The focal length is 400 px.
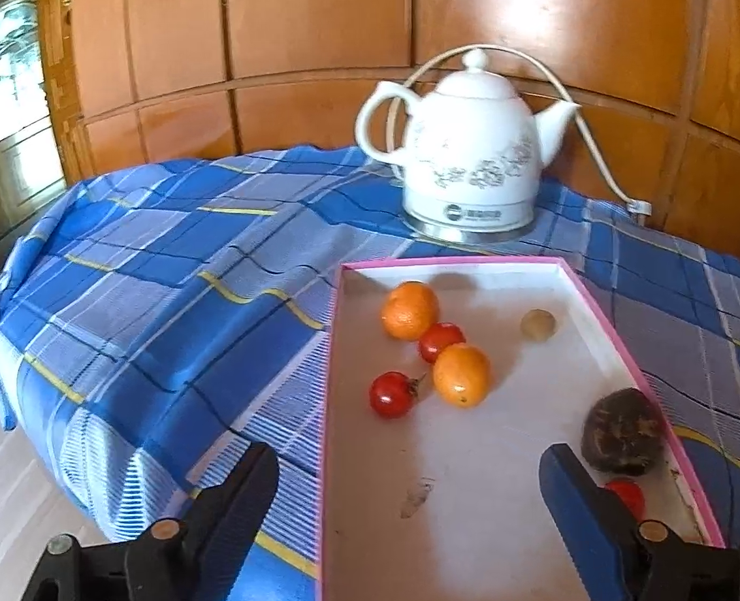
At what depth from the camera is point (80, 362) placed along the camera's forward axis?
0.959 feet

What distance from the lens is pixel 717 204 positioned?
1.301 feet

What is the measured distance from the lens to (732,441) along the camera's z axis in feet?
0.598

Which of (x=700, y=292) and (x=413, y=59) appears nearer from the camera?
(x=700, y=292)

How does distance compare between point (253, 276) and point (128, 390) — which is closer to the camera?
point (128, 390)

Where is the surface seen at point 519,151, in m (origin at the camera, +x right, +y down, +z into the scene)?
(0.141, -0.148, 0.353)

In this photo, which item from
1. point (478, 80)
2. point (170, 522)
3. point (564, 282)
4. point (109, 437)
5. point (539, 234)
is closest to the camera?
point (170, 522)

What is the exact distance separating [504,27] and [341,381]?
1.646 ft

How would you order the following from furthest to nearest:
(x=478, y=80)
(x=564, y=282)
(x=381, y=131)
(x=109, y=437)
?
(x=381, y=131)
(x=478, y=80)
(x=564, y=282)
(x=109, y=437)

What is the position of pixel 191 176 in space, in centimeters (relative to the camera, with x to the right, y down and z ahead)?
(-33.0, -23.2, 66.3)

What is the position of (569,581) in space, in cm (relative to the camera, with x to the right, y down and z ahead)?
(9.2, 13.1, 13.8)

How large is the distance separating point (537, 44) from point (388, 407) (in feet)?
1.641

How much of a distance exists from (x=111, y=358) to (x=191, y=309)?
0.285 feet

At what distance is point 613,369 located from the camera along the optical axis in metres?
0.231

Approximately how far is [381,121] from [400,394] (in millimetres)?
519

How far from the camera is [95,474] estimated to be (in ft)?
0.688

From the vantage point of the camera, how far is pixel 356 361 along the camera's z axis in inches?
10.60

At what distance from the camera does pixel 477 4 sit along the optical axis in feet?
1.405

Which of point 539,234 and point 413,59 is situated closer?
point 539,234

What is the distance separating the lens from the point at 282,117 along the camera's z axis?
2.244 feet

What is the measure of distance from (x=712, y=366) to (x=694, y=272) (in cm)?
17.3

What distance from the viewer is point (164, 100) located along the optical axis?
783 millimetres

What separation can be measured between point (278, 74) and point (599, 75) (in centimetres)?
52.6
